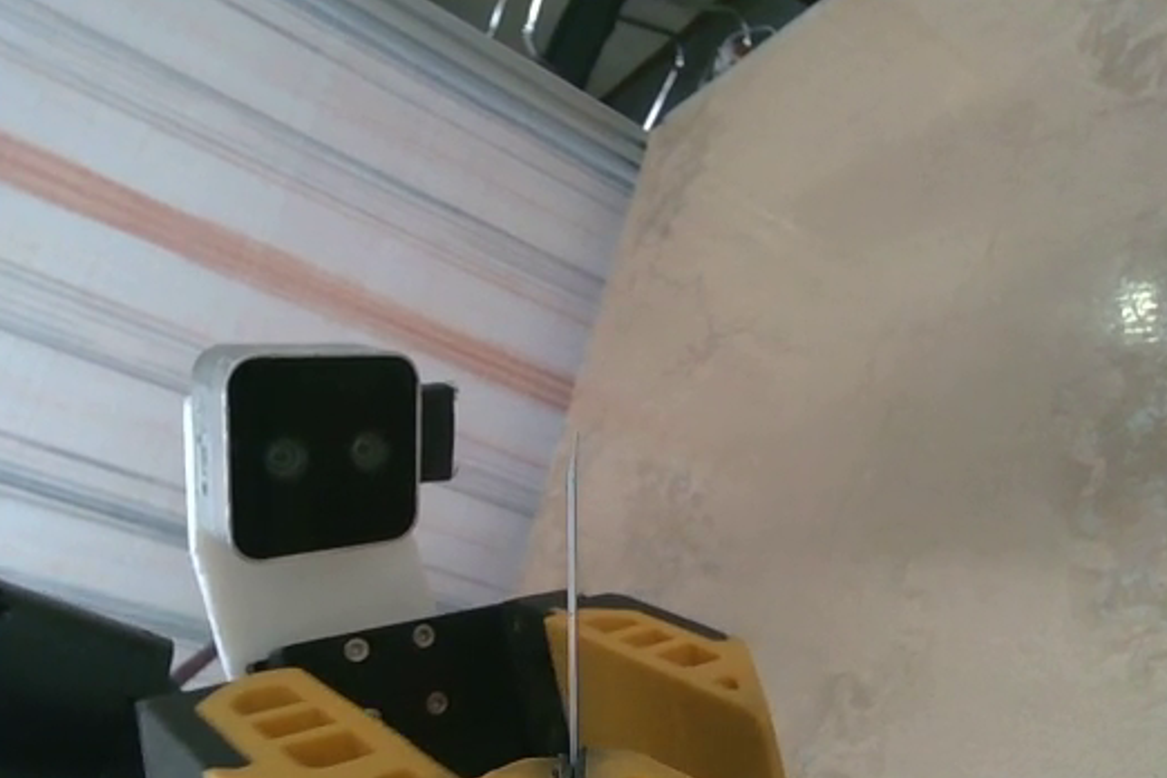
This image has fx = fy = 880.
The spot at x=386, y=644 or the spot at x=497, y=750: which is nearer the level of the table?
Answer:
the spot at x=497, y=750
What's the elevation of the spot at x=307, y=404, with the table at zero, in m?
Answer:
0.267 m
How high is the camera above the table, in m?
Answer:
0.288 m
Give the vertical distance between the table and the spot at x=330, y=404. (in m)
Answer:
0.262 m
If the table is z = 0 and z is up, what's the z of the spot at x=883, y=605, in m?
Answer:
0.000 m
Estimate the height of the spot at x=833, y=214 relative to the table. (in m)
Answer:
0.000 m
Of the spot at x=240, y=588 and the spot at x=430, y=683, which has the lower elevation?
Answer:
the spot at x=430, y=683
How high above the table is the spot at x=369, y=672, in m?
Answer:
0.238 m
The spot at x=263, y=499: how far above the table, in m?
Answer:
0.269 m
